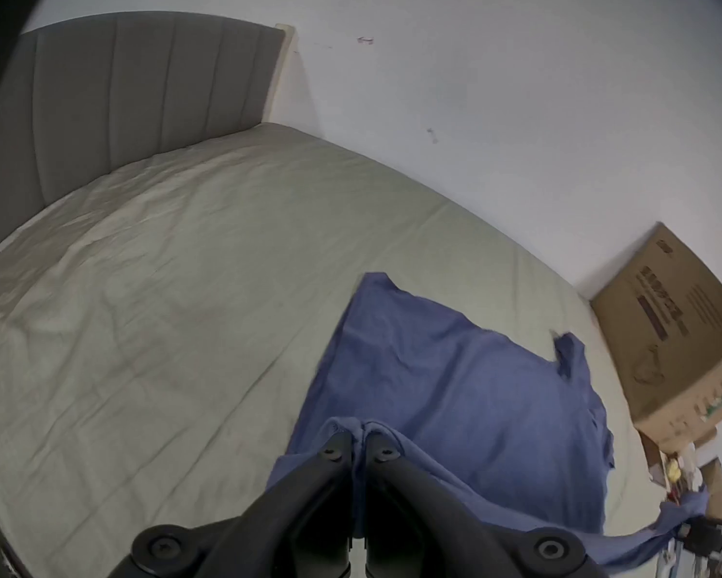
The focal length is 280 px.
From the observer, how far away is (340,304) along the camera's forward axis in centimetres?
35.8

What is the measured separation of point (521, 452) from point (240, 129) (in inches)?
42.22

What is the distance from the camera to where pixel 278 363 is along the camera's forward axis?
26.7 cm

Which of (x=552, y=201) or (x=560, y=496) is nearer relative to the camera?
(x=560, y=496)

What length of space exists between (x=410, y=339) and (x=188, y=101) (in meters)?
0.735

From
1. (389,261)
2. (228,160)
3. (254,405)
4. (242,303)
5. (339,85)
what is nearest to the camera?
(254,405)

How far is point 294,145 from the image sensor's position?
29.45 inches

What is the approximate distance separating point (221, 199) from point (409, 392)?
432 millimetres

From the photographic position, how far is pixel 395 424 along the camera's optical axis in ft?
0.864

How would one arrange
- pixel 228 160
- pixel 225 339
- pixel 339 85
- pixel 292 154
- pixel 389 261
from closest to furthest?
pixel 225 339 < pixel 389 261 < pixel 228 160 < pixel 292 154 < pixel 339 85

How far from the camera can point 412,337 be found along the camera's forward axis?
35.7 cm

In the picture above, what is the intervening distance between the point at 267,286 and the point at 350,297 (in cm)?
11.2

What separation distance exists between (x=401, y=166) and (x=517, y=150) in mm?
399

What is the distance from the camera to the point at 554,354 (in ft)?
1.609

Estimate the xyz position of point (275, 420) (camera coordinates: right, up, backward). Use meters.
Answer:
(-0.079, -0.119, -0.225)

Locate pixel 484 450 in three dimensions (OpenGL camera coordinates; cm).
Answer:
(15.3, -19.4, -27.5)

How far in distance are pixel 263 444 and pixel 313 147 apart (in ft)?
2.700

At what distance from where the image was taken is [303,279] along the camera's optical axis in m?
0.365

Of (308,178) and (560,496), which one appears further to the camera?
(308,178)

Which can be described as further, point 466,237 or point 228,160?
point 466,237

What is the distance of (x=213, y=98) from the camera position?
56.1 cm

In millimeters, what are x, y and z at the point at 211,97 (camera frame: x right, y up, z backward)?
(-390, 524, -553)

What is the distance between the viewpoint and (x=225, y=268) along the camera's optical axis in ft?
1.073
